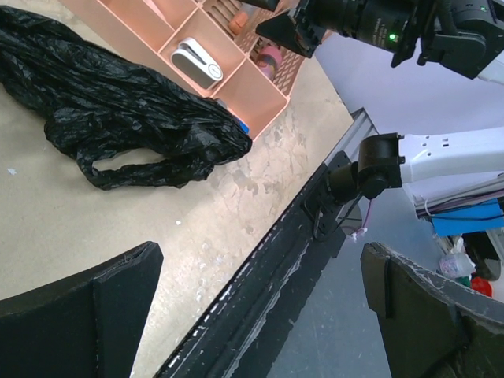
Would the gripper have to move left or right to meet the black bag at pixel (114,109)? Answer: Left, as far as I can tell.
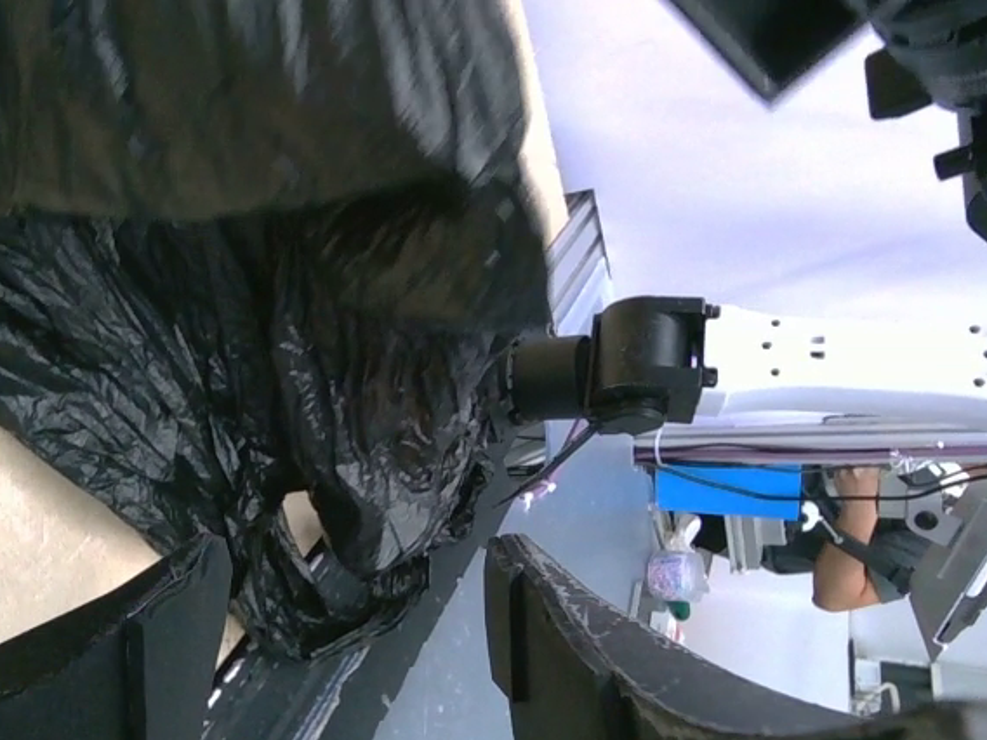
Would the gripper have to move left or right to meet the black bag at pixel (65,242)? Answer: Left, as far as I can tell.
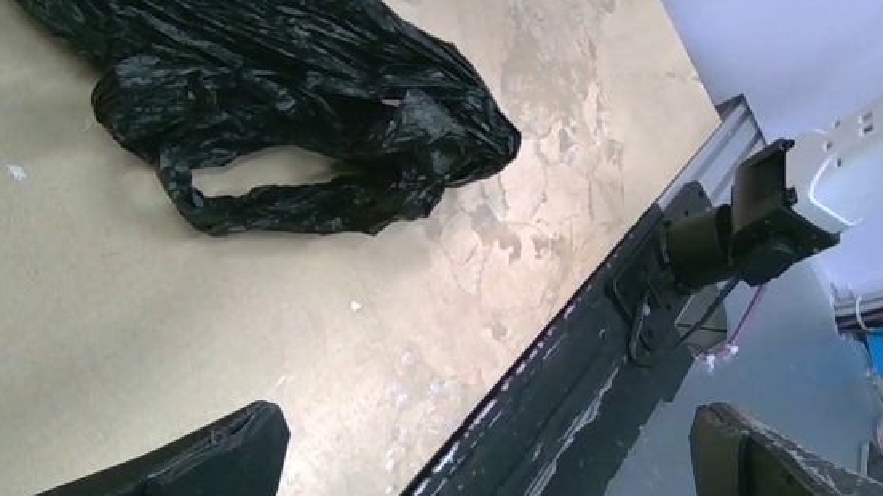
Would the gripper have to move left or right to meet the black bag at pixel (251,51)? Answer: Left, as far as I can tell.
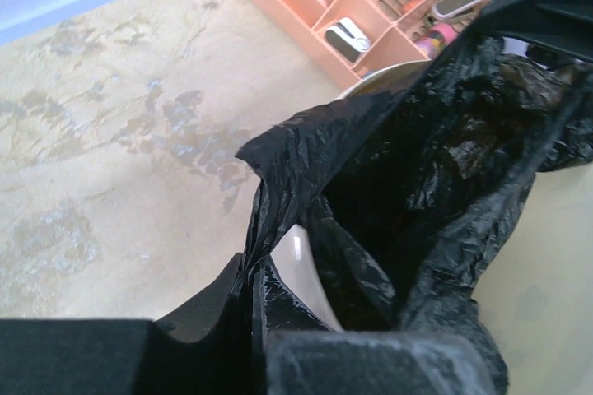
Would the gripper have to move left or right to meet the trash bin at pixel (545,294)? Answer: Right, as far as I can tell.
